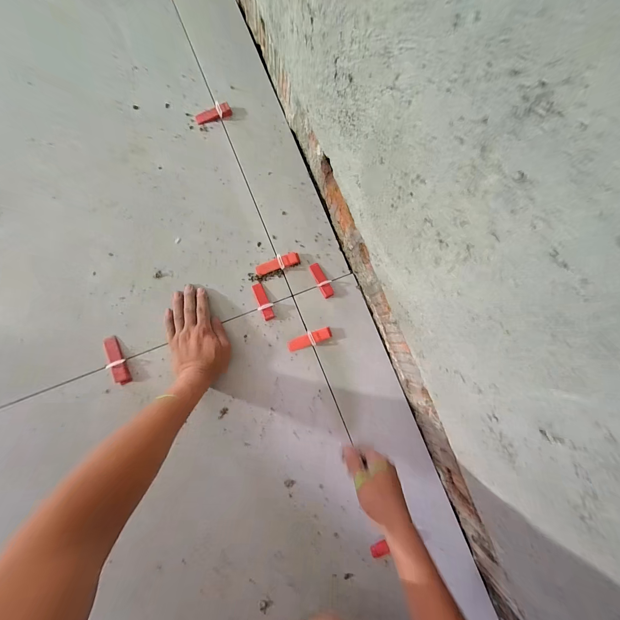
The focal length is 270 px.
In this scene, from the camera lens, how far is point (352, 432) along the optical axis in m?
0.515

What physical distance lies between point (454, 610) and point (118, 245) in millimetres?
730

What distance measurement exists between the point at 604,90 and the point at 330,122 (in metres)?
0.322

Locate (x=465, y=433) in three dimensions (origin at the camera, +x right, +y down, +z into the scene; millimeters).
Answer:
(203, 161, 352)

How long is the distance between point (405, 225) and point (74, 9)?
2.664 ft

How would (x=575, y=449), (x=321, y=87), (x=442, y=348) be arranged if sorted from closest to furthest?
(x=575, y=449)
(x=442, y=348)
(x=321, y=87)

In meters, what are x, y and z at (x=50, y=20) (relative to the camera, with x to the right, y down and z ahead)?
(-0.514, -0.573, 0.534)

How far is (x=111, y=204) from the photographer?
50.6cm

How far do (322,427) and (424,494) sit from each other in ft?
0.789

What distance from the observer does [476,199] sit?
209mm

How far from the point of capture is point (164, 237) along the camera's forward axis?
1.693ft

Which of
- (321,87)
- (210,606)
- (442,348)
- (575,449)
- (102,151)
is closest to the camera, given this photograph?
(575,449)

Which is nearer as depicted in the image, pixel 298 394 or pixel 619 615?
pixel 619 615

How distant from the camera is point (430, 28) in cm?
19.1

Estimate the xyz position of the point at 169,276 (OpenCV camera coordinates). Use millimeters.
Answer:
(-268, -64, 513)

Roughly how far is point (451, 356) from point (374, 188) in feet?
0.744

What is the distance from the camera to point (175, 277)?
0.515 meters

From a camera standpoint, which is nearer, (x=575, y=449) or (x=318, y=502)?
(x=575, y=449)

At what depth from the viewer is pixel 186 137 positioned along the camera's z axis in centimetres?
54.4

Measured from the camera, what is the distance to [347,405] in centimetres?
52.4

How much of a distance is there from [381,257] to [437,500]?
1.612ft

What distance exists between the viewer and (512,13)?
146mm

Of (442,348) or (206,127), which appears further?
(206,127)
